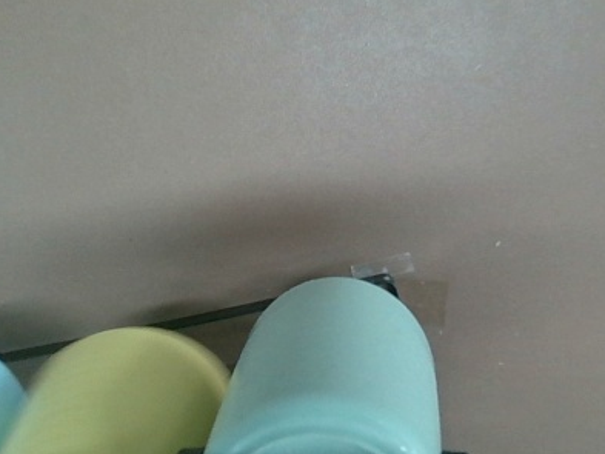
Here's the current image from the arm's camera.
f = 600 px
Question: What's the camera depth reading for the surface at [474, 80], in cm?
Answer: 27.3

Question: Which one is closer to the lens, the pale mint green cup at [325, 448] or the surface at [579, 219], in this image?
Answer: pale mint green cup at [325, 448]

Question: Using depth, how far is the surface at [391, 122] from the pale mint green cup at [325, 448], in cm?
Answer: 18.5

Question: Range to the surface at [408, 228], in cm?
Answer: 28.6

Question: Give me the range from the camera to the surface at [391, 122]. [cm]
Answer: 27.8

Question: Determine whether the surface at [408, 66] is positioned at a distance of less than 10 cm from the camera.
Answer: No.

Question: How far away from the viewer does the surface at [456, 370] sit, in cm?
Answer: 29.6

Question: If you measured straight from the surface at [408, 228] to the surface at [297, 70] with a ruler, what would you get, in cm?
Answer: 9.0

